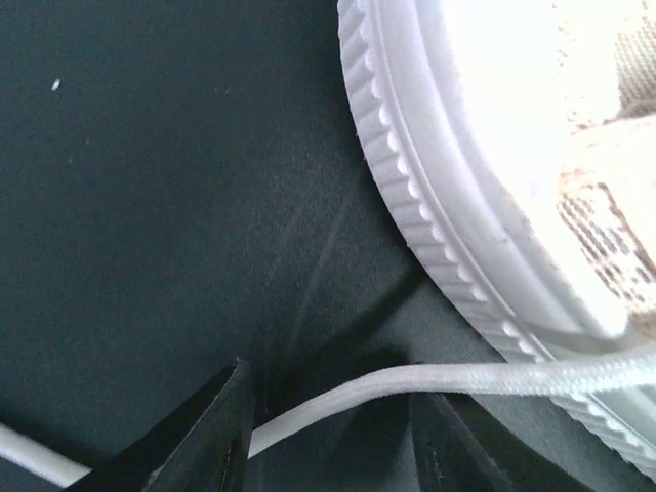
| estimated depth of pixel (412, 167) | 0.06 meters |
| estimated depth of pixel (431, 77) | 0.06 meters |
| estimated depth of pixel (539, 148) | 0.06 meters |
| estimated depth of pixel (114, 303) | 0.10 meters |
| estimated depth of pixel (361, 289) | 0.10 meters |
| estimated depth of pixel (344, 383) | 0.10 meters |
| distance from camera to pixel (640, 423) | 0.07 meters |
